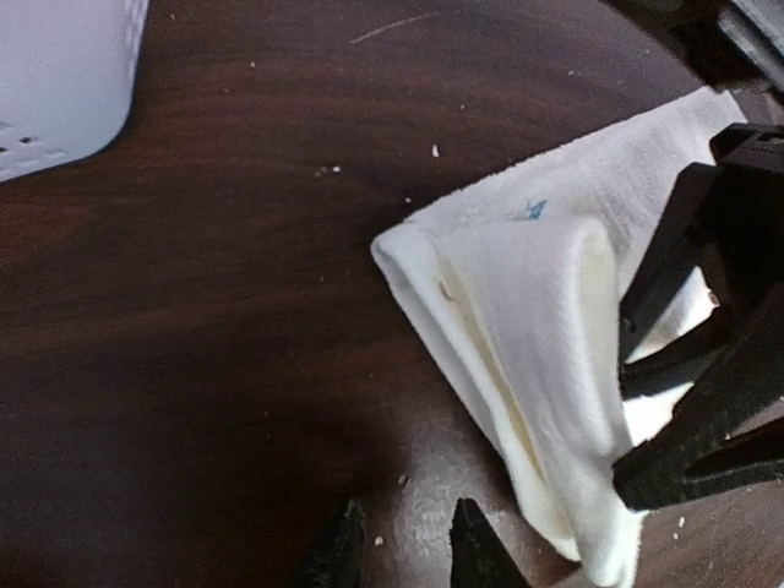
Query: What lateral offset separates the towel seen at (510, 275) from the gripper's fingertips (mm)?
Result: right by 24
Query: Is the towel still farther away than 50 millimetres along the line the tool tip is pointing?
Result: no
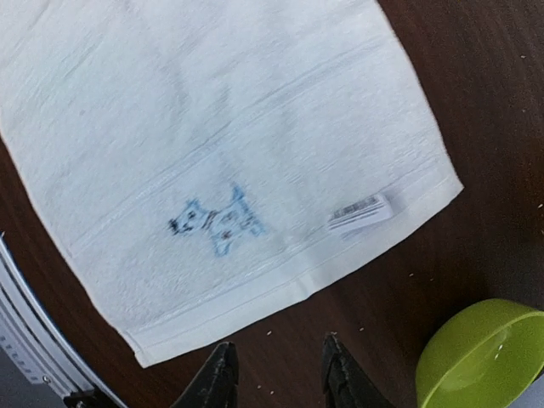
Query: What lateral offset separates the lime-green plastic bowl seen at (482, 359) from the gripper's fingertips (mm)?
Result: right by 165
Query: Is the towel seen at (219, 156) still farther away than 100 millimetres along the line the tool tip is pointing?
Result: no
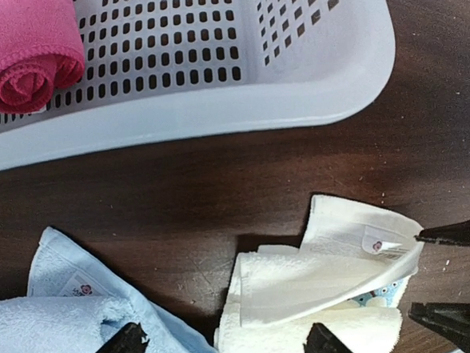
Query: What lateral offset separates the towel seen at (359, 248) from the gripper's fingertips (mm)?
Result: right by 100
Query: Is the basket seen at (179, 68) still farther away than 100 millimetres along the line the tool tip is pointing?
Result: yes
